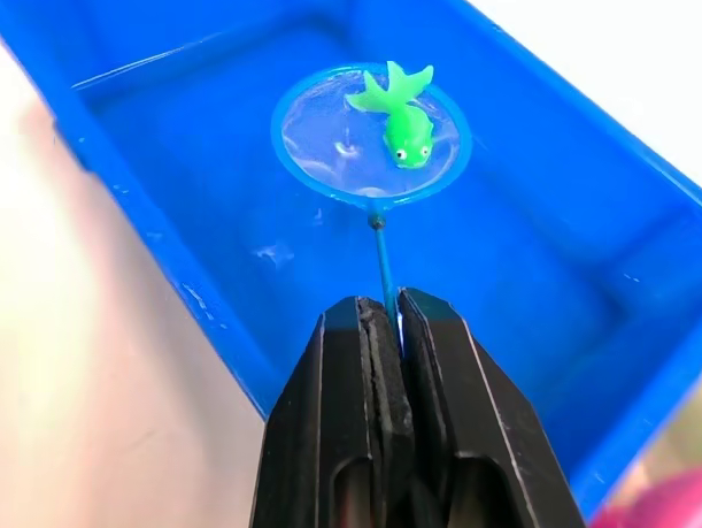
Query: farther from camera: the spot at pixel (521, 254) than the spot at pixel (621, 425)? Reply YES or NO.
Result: YES
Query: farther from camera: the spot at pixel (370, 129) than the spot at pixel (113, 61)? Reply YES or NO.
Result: NO
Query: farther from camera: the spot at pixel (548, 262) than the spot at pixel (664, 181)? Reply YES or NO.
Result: YES
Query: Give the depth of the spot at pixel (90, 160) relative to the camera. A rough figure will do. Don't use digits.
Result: fifteen centimetres
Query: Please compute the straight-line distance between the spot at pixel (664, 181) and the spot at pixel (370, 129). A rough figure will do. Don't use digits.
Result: twelve centimetres
